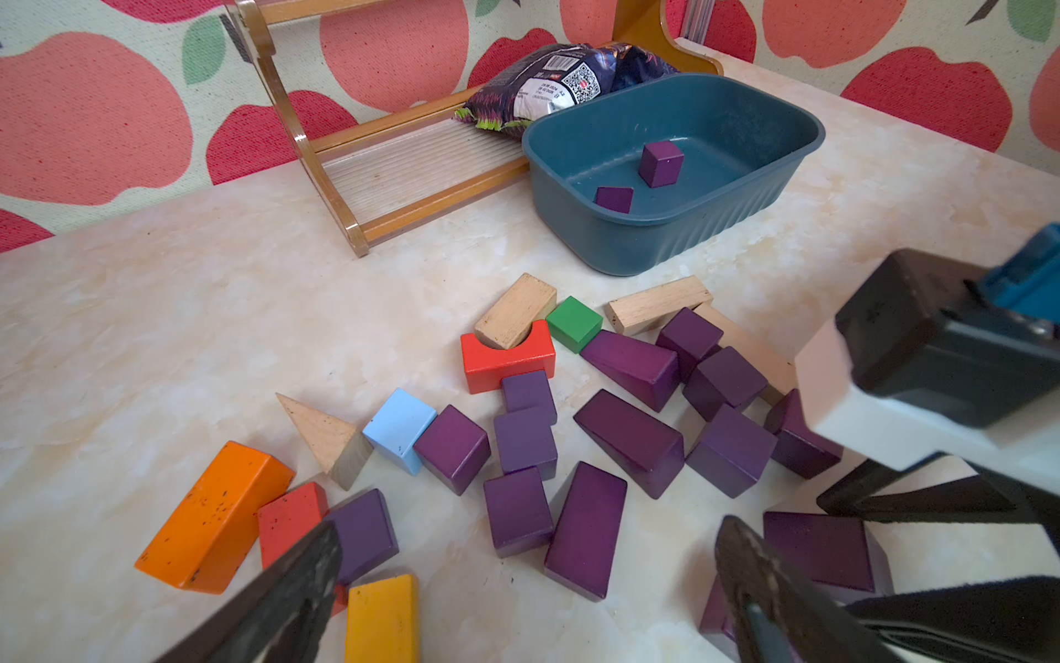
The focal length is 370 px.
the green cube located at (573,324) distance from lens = 26.1 cm
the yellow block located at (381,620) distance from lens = 16.4 cm
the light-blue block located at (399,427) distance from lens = 20.4 cm
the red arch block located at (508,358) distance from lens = 23.1 cm
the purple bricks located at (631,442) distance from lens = 20.9 cm
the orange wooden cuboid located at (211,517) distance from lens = 18.0 cm
